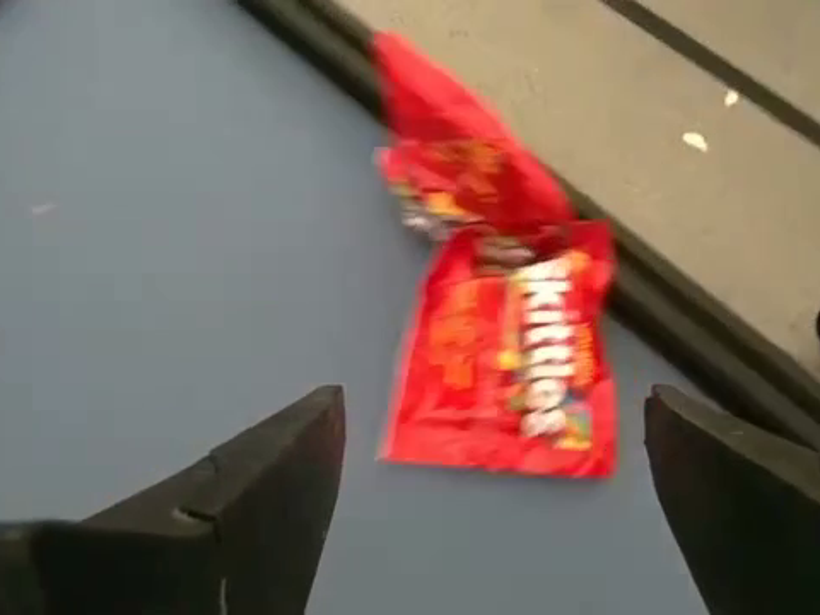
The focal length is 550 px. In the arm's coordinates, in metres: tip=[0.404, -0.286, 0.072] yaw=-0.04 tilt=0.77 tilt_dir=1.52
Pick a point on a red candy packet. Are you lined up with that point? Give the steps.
Red candy packet: pixel (504, 356)
Going straight down, the gripper lands at: (479, 452)
Offset right in the picture ≈ 0.007 m
Offset up in the picture ≈ 0.027 m
Picture right, in the arm's axes = (cos(yaw), sin(yaw)) = (cos(-0.04), sin(-0.04)) = (0.999, -0.040)
Picture up, in the arm's axes = (-sin(yaw), cos(yaw)) = (0.040, 0.999)
Move = offset right * picture right + offset up * picture up = 0.007 * (0.999, -0.040) + 0.027 * (0.040, 0.999) = (0.008, 0.027) m
Target = tip + move = (0.404, -0.286) + (0.008, 0.027) = (0.412, -0.259) m
Distance to move = sqrt(0.008^2 + 0.027^2) = 0.028 m
Lined up (within 0.02 m)? 0.028 >= 0.02, so no
